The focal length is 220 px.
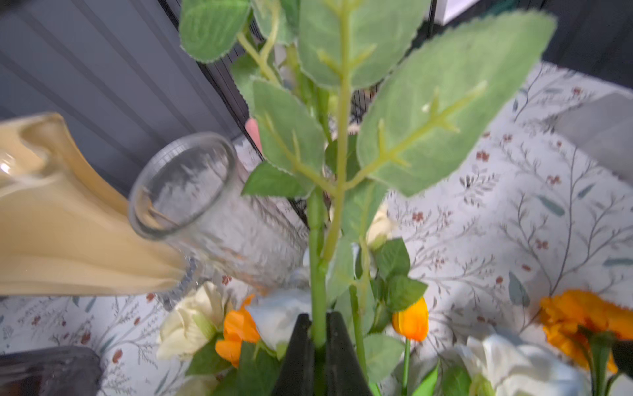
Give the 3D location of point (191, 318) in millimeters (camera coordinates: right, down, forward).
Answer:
(-142, 128, 252)

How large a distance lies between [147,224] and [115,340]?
11.93 inches

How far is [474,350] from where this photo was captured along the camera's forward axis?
0.185 metres

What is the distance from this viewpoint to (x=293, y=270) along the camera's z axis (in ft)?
0.797

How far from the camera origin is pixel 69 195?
0.160 metres

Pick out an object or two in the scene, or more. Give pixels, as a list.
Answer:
- green stem (316, 261)

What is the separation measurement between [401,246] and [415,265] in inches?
1.01

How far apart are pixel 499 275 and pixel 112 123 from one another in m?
0.580

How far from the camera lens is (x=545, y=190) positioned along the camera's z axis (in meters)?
0.267

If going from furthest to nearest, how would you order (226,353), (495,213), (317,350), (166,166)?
1. (495,213)
2. (226,353)
3. (166,166)
4. (317,350)

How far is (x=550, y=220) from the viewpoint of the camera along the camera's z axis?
0.250 m

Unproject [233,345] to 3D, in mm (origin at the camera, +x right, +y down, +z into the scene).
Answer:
(-84, 139, 224)

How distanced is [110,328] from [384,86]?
45.9cm

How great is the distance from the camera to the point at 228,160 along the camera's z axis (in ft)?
0.490

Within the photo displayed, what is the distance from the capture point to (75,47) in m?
0.295

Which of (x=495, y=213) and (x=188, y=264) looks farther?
(x=188, y=264)

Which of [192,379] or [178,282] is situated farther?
[178,282]

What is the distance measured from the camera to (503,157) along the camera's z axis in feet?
0.984
